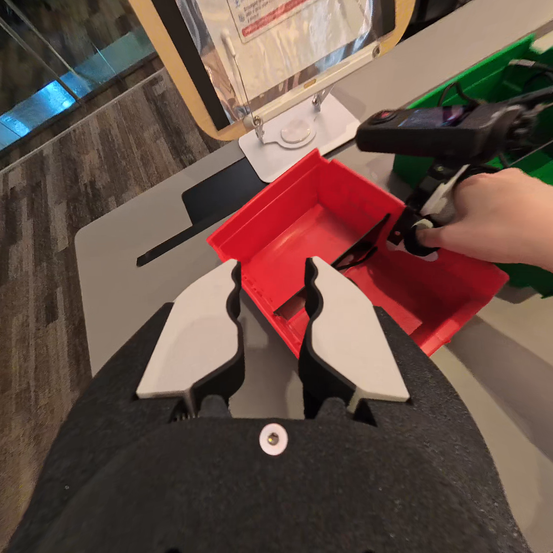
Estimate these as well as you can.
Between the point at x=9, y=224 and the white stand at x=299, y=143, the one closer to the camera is the white stand at x=299, y=143.
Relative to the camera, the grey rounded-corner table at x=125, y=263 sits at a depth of 0.480 metres.
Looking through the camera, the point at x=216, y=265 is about 0.432 metres away.
